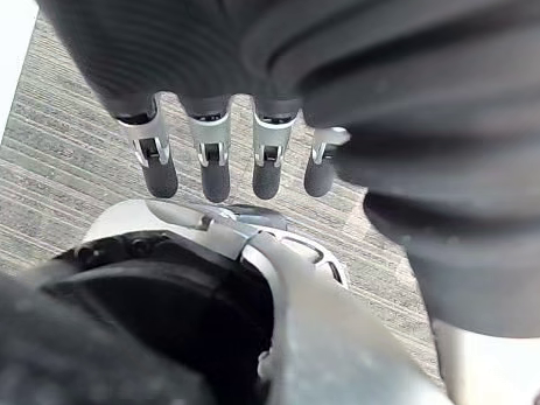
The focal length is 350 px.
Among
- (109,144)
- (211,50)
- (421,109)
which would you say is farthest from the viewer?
(109,144)

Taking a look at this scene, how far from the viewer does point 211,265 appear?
14.0cm

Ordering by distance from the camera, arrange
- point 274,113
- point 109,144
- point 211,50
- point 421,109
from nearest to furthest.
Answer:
point 421,109 → point 211,50 → point 274,113 → point 109,144

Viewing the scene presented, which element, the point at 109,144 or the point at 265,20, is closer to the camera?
the point at 265,20

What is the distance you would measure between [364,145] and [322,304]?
53 mm

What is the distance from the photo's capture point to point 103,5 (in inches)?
2.85

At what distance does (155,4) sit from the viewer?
68 millimetres

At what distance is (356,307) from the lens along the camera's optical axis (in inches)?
4.42

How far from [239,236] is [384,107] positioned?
11.8 centimetres

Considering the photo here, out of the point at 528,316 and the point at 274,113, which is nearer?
the point at 528,316

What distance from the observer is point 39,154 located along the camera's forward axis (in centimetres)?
73.2

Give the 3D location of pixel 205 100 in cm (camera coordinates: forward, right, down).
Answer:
(10.8, -1.9, -3.0)

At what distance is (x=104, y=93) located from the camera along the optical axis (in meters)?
0.103

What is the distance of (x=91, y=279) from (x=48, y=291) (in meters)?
0.015

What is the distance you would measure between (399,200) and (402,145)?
12 mm

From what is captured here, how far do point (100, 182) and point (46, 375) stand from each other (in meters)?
0.733

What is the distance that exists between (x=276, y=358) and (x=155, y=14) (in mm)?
73

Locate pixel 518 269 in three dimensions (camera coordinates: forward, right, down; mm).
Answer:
(61, 43, 12)

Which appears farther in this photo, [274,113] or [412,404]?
[274,113]

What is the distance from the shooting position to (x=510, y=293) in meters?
0.065

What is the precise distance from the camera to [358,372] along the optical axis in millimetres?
78

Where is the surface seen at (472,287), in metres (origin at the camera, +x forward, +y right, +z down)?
(0.066, 0.039, 0.016)

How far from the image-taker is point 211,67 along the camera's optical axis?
3.16 inches
